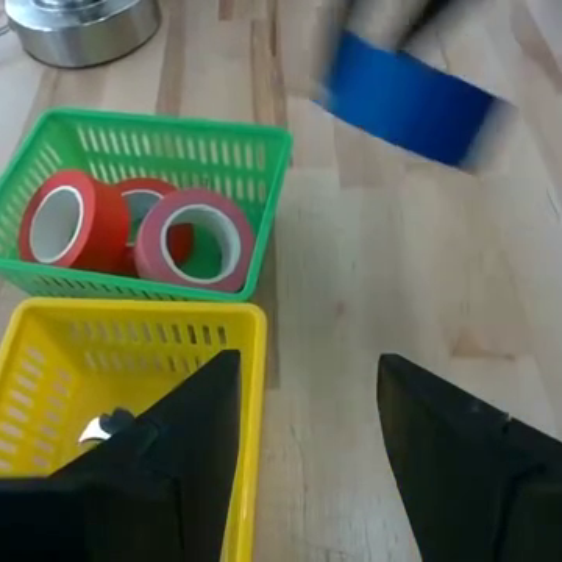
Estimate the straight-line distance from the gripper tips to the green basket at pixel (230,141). Around 20.3 cm, I'd say.
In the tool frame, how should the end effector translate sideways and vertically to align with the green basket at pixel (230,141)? To center the green basket at pixel (230,141) on the tool axis, the gripper moves 3.0 cm to the left and 3.4 cm up.
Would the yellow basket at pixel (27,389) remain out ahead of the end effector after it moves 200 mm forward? No
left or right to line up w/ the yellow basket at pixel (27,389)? Left, as far as I can tell.
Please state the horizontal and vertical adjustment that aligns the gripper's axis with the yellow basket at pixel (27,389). Go 11.7 cm to the left and 6.6 cm down.
